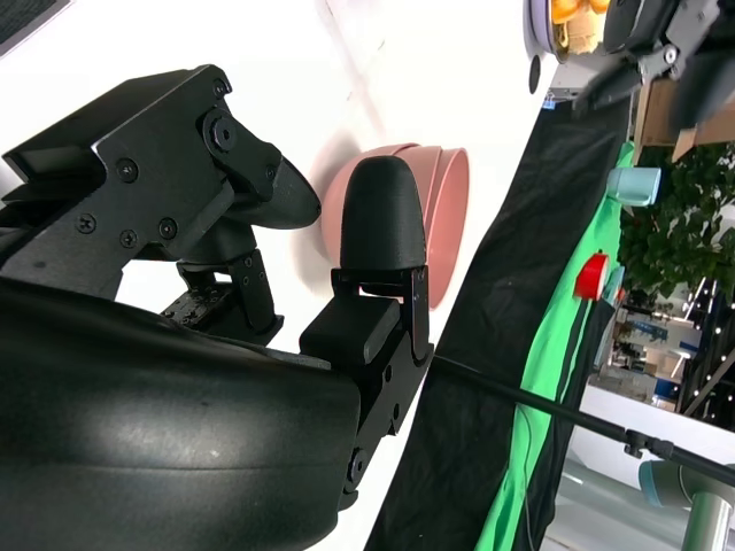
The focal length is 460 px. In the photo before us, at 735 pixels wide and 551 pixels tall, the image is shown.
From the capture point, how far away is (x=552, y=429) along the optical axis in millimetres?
979

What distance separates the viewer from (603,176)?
94.5 centimetres

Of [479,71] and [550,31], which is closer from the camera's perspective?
[479,71]

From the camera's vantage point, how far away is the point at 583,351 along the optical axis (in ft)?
4.02

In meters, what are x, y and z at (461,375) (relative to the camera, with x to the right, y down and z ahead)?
(0.168, 0.181, 0.840)

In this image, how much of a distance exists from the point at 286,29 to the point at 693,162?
13.047 feet

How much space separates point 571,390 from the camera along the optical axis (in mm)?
1212

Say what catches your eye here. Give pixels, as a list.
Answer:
- pink bowls [442, 218]

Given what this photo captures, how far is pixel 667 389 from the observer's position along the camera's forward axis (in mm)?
7154

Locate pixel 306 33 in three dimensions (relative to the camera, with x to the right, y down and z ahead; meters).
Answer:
(-0.042, -0.160, 0.294)

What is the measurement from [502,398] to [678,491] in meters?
0.70

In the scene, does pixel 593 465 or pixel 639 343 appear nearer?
pixel 593 465

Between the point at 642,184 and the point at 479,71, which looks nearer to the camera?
the point at 479,71

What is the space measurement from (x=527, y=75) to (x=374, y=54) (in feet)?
1.37

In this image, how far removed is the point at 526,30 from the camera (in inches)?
24.96

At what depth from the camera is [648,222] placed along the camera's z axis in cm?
338.0

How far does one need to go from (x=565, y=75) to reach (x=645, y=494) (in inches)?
52.09

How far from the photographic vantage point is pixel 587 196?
2.998 feet
